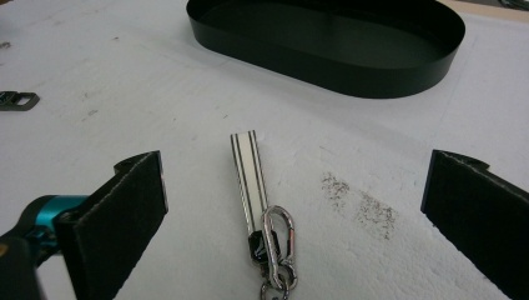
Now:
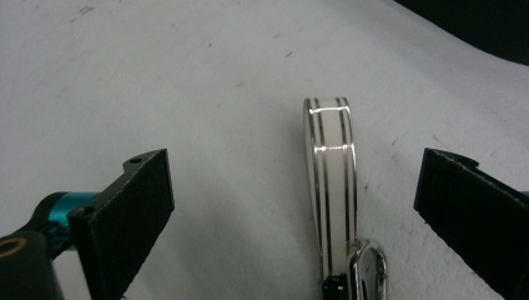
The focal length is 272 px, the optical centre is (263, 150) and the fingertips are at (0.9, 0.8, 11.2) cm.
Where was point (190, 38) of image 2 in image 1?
[161, 117]
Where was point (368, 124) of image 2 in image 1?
[278, 146]
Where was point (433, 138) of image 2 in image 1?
[320, 147]
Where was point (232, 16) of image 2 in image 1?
[188, 101]
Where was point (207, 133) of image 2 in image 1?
[174, 168]
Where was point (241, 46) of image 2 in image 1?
[194, 117]
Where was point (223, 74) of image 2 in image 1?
[183, 134]
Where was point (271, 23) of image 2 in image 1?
[213, 101]
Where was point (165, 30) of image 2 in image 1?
[145, 115]
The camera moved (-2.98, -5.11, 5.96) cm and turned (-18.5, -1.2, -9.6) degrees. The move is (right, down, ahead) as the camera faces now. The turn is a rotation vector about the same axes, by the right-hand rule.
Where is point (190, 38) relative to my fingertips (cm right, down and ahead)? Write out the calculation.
Match in image 1: (161, 117)
Lens distortion: small
Corrected for the turn = (161, 117) rotated by (18.5, 1.2, 9.6) degrees = (172, 3)
Shift in y = 3 - 38 = -35 px
Pixels from centre = 3 - 150 = -147 px
Depth = (focal length * move down - pixels from centre * move ahead) / shift = (272 * (-5.11) - (-147) * 5.96) / (-35) = (-1389.92 - (-876.12)) / (-35) = -513.8 / (-35) = 14.7 cm
Right of the camera = (x - centre x) * depth / focal length = (190 - 263) * 14.7 / 272 = -3.9 cm
Down from the camera = (y - centre y) * depth / focal length = (38 - 150) * 14.7 / 272 = -6.1 cm
Offset = (right, down, depth) - fingertips = (-3.9, -6.1, 14.7) - (0.9, 0.8, 11.2) = (-4.8, -6.9, 3.5) cm
Between the fingers? no
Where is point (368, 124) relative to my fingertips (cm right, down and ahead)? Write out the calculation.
Match in image 1: (278, 146)
Lens distortion: small
Corrected for the turn = (278, 146) rotated by (18.5, 1.2, 9.6) degrees = (293, 58)
Shift in x = 293 - 368 = -75 px
Pixels from centre = 293 - 263 = 30 px
Depth = (focal length * move right - pixels from centre * move ahead) / shift = (272 * (-2.98) - 30 * 5.96) / (-75) = (-810.56 - 178.8) / (-75) = -989.36 / (-75) = 13.2 cm
Right of the camera = (x - centre x) * depth / focal length = (368 - 263) * 13.2 / 272 = 5.1 cm
Down from the camera = (y - centre y) * depth / focal length = (124 - 150) * 13.2 / 272 = -1.3 cm
Offset = (right, down, depth) - fingertips = (5.1, -1.3, 13.2) - (0.9, 0.8, 11.2) = (4.2, -2.1, 2.0) cm
Between the fingers? no
